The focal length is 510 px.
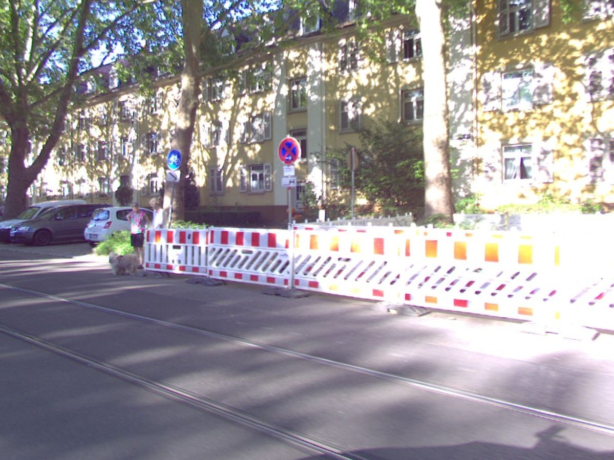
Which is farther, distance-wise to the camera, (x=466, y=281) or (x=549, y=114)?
(x=549, y=114)

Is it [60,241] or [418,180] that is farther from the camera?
[418,180]

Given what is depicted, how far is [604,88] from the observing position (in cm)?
1881

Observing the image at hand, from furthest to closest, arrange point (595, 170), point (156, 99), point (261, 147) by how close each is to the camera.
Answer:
point (156, 99) > point (261, 147) > point (595, 170)

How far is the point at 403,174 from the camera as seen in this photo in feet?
68.8

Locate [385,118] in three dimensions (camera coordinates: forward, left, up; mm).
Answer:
(24827, -3782, 5282)

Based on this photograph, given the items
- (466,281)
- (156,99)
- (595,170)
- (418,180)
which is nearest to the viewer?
(466,281)

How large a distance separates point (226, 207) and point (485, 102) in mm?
16768

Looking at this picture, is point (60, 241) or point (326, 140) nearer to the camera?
point (60, 241)

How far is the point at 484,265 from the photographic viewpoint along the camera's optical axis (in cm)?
837

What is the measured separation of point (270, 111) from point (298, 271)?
20469 mm

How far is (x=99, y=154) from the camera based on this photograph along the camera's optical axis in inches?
1609

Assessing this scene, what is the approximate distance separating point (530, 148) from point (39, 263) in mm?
18305

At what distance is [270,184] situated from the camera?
29.4 meters

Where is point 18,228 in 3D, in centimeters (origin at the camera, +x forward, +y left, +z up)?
(1944, 1135, 5)

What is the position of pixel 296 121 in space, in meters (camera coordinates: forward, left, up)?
(27.95, 0.57, 5.84)

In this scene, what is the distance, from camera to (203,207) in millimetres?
29745

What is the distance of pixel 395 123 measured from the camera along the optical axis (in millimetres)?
20220

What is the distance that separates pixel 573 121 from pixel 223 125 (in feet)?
64.5

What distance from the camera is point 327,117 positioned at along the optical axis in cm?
2686

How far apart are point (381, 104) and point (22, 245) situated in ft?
56.9

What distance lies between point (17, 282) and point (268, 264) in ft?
18.3

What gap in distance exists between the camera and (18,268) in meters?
12.2
